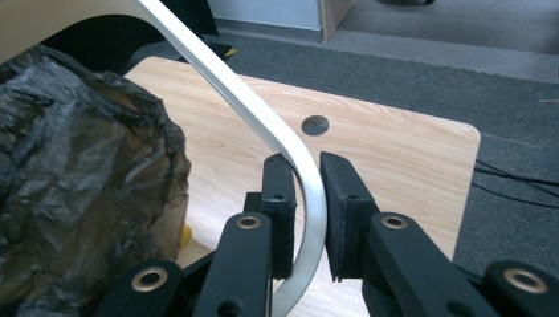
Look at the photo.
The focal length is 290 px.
What's the camera's distance to the bag at (80, 163)?
Approximately 17.6cm
Work out how far pixel (338, 110) is from the camera's viewpoint.
Approximately 52.7cm
In terms of depth, which comes first from the camera: pixel (383, 57) or pixel (180, 194)?
Pixel (180, 194)
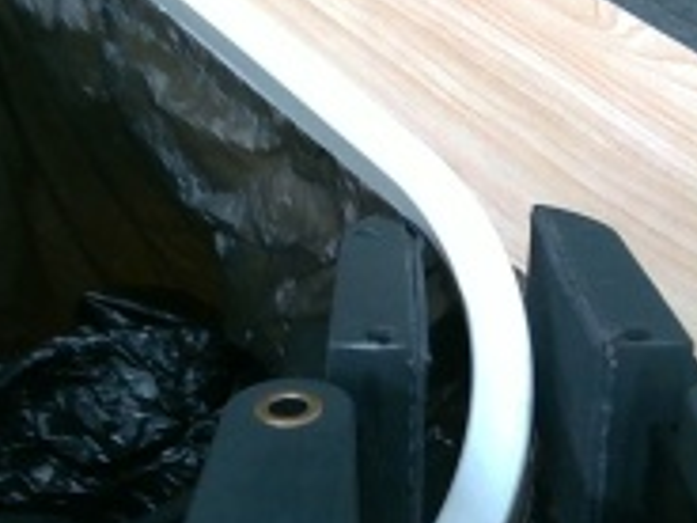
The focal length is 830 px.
What's the camera's distance to the bag at (70, 396)?
Approximately 19.2cm
Work out how far pixel (28, 210) is from the camera's viewpoint.
Approximately 21.7cm
In terms of depth, which comes first from the camera: pixel (373, 430) or pixel (672, 111)?
Pixel (373, 430)
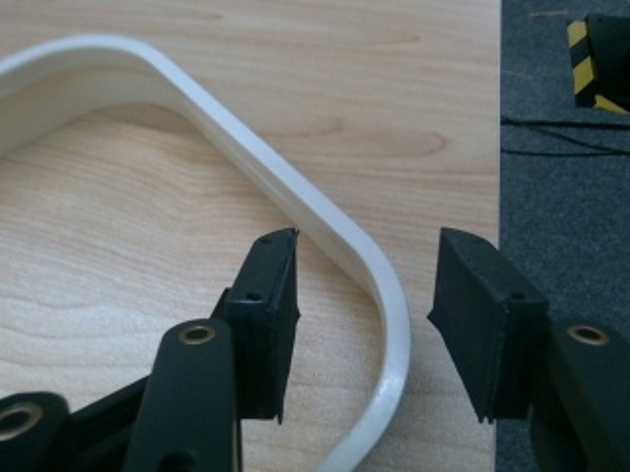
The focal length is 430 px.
What's the camera's distance to pixel (503, 384)?
Approximately 7.3cm
Work out how far the handle at (310, 201) is from the camera's viewpoint.
Approximately 12.9cm
In terms of depth, which comes first from the camera: pixel (603, 24) or pixel (292, 67)?
Pixel (292, 67)
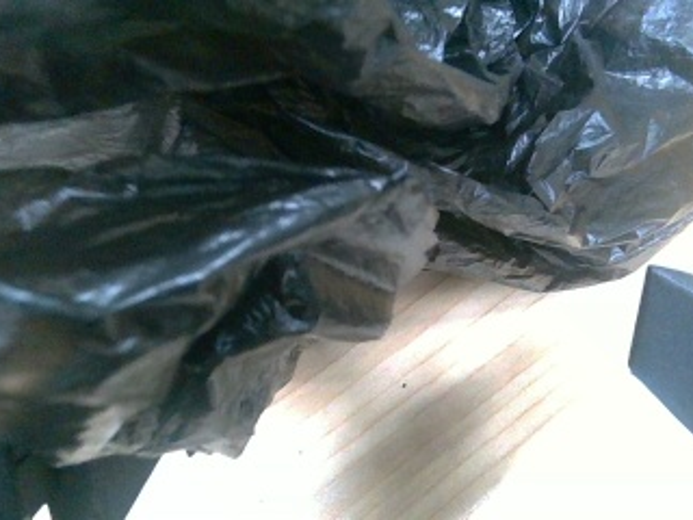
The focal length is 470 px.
What's the camera's distance to the bag at (269, 185)?
Approximately 5.0cm
Work out how far pixel (639, 219) is from the camera's viewpoint.
Approximately 10.2cm
In terms of depth, which comes first from the camera: pixel (455, 152) or pixel (557, 287)?
Pixel (455, 152)
